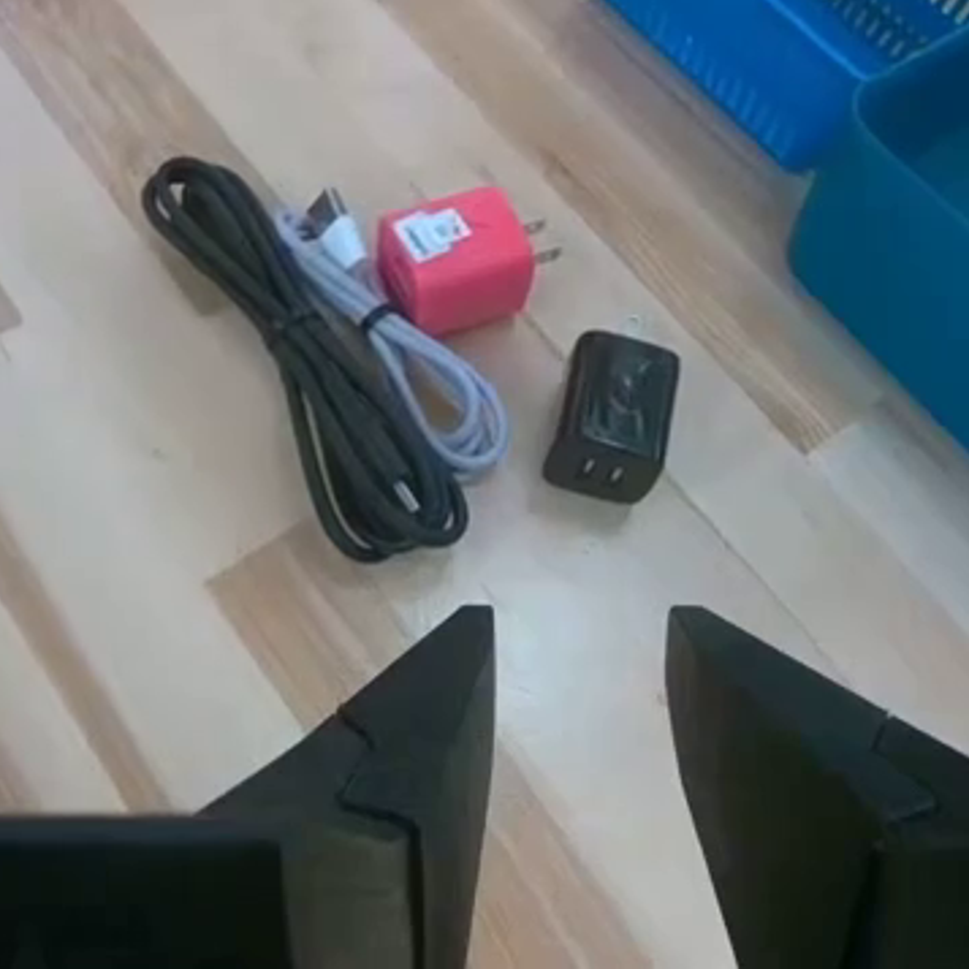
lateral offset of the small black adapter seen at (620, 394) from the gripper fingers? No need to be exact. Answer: Best guess: 2cm right.
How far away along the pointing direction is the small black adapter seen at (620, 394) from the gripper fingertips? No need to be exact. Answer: 15cm more.
